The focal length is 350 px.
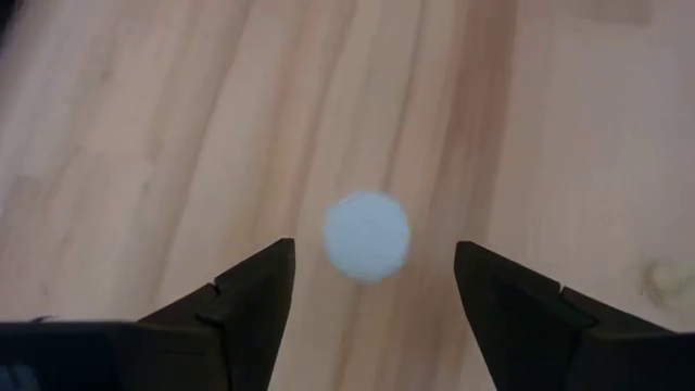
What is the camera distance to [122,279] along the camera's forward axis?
165 millimetres

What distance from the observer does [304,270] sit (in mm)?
163

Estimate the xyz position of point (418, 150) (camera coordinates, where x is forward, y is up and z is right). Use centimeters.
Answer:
(17.3, 2.4, 3.4)

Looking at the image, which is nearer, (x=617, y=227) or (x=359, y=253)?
(x=359, y=253)

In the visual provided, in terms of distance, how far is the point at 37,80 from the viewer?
18.9 centimetres

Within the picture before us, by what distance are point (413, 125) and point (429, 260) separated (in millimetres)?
66

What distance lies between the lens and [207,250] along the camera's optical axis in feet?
0.545

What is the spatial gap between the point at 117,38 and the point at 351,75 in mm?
132

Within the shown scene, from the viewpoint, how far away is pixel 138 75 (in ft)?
0.615

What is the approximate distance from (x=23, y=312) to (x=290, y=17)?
0.196 metres

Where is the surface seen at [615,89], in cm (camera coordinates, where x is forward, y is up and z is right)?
(17.6, 5.5, 13.4)

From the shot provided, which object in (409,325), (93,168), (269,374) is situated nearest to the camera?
(269,374)

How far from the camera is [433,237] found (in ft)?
0.537

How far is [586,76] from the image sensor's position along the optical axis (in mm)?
178

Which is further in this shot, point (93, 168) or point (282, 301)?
point (93, 168)

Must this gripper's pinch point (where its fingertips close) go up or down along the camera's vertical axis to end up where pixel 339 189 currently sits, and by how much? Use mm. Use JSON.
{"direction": "up", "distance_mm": 24}

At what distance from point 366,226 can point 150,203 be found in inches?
4.86

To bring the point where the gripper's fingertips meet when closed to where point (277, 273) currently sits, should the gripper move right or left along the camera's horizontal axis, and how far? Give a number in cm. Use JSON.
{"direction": "left", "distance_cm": 2.8}

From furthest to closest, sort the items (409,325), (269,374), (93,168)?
(93,168)
(409,325)
(269,374)

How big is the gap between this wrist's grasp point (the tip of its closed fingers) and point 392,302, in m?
0.057

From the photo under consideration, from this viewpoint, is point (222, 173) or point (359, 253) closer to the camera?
point (359, 253)

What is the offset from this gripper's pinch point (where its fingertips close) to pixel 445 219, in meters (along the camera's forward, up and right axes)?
(0.056, 0.009, 0.035)

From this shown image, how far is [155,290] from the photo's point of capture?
0.535 ft

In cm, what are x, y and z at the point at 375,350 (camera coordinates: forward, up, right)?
(15.4, -6.6, 1.1)

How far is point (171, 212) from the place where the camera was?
0.171 metres

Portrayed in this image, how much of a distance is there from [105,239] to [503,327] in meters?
0.178

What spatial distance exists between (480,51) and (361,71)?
0.063 m
